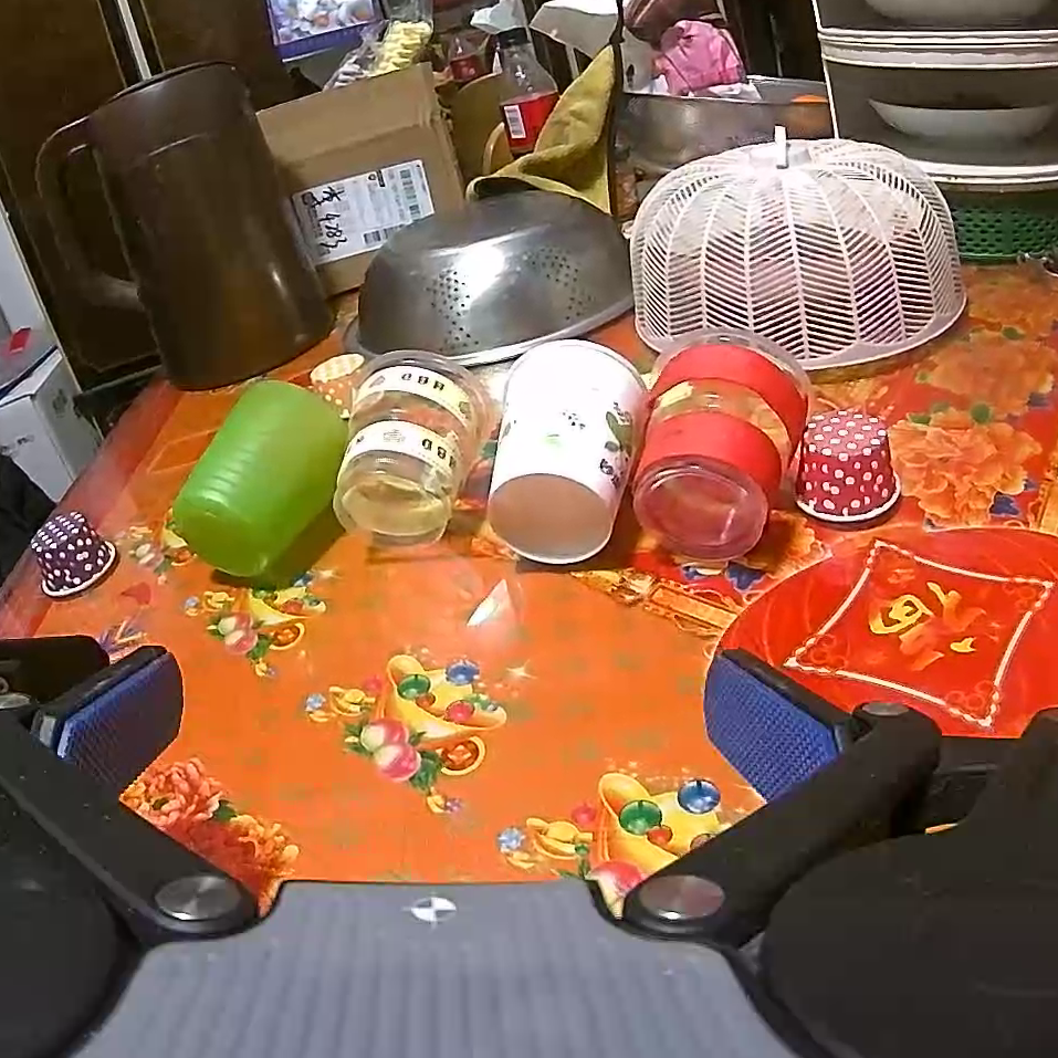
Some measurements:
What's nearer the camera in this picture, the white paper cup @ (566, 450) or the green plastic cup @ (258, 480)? white paper cup
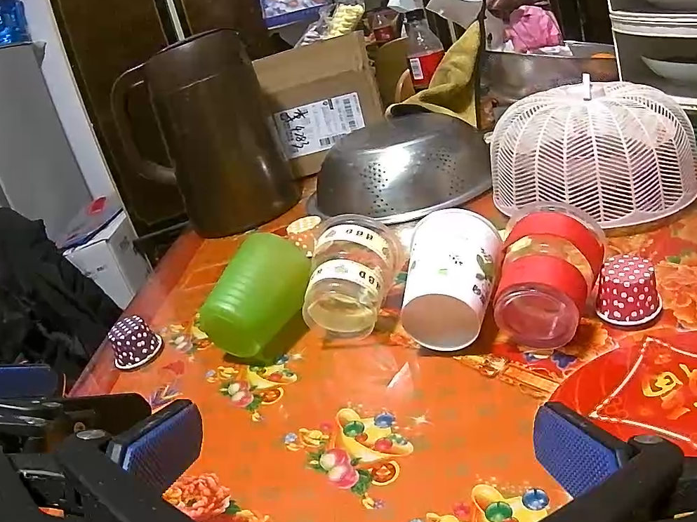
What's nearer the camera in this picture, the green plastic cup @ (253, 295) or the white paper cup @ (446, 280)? white paper cup
